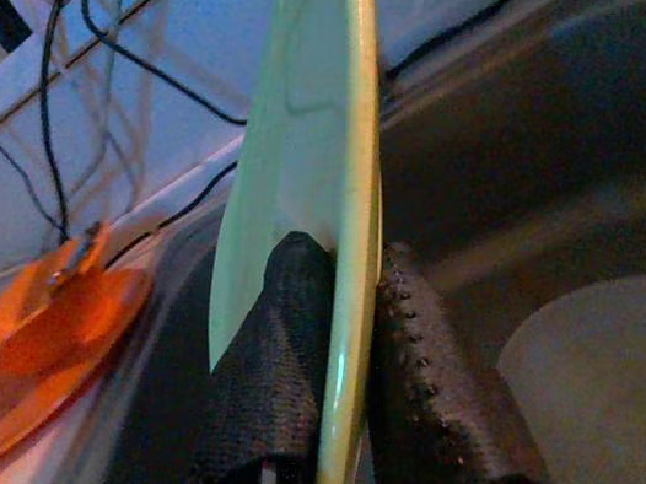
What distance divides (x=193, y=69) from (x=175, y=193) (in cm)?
13.7

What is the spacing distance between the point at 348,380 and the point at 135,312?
1.190 feet

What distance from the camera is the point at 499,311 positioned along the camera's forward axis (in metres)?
0.430

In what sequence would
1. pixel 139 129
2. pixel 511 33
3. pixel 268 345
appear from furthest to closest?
1. pixel 139 129
2. pixel 511 33
3. pixel 268 345

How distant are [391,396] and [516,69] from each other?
1.263ft

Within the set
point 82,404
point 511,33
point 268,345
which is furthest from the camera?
point 511,33

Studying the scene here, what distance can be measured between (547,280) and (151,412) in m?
0.327

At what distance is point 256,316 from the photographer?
0.232ft

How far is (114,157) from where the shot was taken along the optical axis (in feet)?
1.672

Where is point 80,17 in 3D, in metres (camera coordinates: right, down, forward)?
(-0.219, -0.202, 0.426)

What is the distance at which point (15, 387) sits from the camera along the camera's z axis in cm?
41.3

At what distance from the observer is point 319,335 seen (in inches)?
2.68

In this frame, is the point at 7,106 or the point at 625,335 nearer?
the point at 625,335

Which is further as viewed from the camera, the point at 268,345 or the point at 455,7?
the point at 455,7

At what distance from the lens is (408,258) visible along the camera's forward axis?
0.081 metres

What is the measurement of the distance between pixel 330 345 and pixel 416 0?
1.501 feet

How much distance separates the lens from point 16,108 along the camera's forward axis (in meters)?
0.474

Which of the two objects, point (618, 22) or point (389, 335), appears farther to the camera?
point (618, 22)

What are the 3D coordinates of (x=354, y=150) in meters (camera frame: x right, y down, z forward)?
(0.004, -0.013, 0.072)

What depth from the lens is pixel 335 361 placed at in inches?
2.58

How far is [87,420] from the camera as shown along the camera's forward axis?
1.033ft

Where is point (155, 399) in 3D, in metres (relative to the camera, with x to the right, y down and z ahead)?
(-0.112, 0.104, 0.326)

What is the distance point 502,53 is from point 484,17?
0.066m
